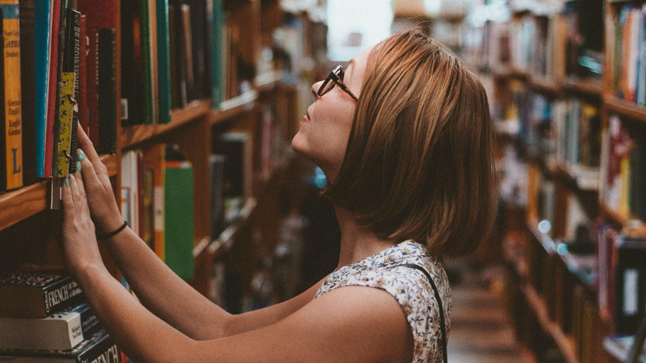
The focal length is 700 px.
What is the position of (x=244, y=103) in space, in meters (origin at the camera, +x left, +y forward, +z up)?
(0.30, 2.73, 0.30)

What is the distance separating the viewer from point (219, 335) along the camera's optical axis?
1314mm

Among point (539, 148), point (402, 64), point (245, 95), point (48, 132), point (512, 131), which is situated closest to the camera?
point (48, 132)

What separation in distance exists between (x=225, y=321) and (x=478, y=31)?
6.13 meters

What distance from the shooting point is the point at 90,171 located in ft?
3.43

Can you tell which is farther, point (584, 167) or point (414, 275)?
point (584, 167)

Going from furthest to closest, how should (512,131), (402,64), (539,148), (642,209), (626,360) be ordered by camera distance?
1. (512,131)
2. (539,148)
3. (642,209)
4. (626,360)
5. (402,64)

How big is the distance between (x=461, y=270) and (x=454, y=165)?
5.14m

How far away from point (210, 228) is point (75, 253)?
1140 mm

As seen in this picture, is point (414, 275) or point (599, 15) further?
point (599, 15)

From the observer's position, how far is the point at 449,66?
1.11 meters

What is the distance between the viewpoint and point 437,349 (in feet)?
3.39

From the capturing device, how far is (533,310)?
4.04m

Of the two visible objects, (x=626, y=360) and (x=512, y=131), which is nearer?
(x=626, y=360)

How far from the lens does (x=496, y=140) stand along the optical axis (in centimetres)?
599

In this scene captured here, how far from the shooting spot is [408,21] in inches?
61.5

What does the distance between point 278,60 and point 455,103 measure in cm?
314

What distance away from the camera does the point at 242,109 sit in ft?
8.97

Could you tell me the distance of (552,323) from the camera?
3580 millimetres

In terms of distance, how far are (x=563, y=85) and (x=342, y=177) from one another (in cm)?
264

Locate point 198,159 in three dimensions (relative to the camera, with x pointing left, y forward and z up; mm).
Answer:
(358, 2031, 63)

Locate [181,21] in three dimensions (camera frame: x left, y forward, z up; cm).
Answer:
(32, 162, 37)

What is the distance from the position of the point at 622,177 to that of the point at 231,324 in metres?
1.65
